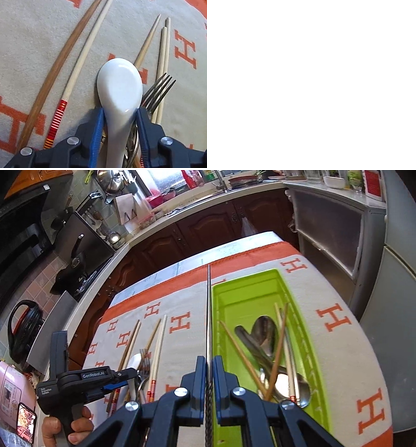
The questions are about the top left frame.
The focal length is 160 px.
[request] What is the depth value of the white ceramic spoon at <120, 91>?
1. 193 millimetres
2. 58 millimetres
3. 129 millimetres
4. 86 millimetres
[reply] 3. 129 millimetres
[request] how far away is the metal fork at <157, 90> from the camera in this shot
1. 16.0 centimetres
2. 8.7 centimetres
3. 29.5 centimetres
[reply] 1. 16.0 centimetres
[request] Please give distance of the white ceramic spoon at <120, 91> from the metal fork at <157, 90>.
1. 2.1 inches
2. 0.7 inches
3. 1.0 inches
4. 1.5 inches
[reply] 1. 2.1 inches
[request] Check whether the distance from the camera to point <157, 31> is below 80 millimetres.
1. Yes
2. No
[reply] 2. No
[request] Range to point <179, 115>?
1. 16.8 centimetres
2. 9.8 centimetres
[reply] 1. 16.8 centimetres
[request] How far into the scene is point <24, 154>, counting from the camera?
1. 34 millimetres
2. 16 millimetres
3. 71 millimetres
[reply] 3. 71 millimetres
